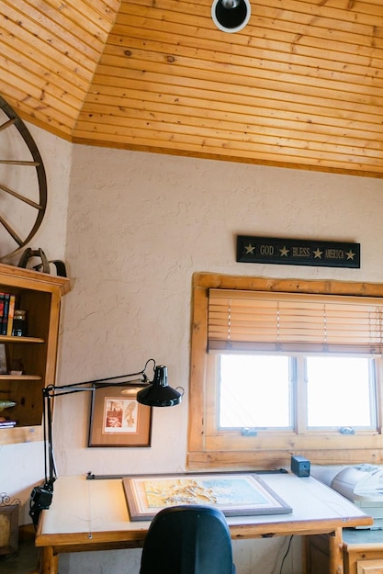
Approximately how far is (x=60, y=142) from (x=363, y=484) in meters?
2.95

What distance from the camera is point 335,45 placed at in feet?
11.1

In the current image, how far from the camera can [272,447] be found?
12.0 feet

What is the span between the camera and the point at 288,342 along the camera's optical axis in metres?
3.75

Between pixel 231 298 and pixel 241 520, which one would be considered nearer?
pixel 241 520

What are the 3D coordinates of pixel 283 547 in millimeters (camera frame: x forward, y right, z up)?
(3519, 605, -1698)

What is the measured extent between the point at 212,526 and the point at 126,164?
7.92 ft

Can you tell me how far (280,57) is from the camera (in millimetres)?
3431

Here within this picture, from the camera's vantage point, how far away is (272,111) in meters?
3.70

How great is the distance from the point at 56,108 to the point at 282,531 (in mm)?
2852

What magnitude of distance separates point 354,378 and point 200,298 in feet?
4.33

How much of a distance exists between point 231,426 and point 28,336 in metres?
1.49

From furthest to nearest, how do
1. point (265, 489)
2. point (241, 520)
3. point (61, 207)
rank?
point (61, 207) → point (265, 489) → point (241, 520)

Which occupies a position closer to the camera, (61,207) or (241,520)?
(241,520)

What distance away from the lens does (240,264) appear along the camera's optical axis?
3.77m

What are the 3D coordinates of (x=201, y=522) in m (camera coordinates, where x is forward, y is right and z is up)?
(2.31, 0.05, -1.00)

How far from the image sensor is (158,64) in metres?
3.44

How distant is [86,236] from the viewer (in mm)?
3625

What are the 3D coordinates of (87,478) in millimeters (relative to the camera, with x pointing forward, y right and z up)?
(3344, -622, -1159)

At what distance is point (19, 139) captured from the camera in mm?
3392

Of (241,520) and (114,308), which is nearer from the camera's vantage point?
(241,520)

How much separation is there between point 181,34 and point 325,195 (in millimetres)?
1559

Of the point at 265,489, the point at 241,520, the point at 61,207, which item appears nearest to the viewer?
the point at 241,520
